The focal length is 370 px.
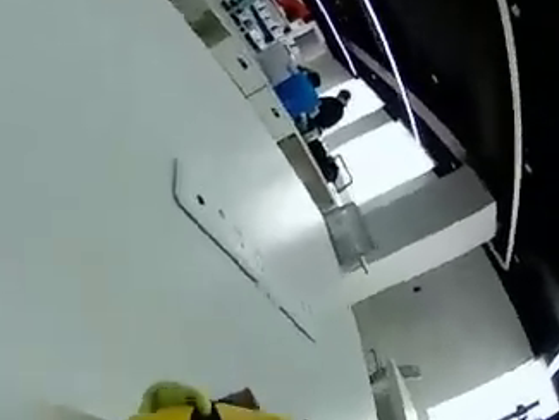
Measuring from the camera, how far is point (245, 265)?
0.336 meters

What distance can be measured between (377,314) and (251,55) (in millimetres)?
4024

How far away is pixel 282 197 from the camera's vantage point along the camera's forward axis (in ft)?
2.246

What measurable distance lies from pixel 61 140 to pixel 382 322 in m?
5.239

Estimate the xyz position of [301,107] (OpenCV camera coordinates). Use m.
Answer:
(0.175, -0.713, 2.480)

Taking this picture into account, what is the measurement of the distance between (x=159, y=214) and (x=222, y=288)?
0.080 metres

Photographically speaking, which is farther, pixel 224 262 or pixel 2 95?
pixel 224 262

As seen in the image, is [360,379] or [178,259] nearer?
[178,259]

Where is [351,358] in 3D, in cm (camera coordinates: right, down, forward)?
(15.2, 28.4, 66.3)

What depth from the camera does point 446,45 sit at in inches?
136.00

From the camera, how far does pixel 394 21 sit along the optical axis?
4272 millimetres

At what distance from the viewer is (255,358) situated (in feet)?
0.897

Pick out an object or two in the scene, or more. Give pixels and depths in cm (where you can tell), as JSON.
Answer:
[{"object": "yellow cloth", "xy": [172, 398]}, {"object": "sheet", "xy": [236, 236], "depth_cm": 35.0}]

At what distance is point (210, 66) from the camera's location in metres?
0.674

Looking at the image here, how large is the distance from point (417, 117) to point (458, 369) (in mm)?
3972

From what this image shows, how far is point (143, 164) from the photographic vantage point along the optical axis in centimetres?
24.7

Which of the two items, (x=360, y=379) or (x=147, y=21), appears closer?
(x=147, y=21)

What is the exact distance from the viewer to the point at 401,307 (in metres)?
4.918
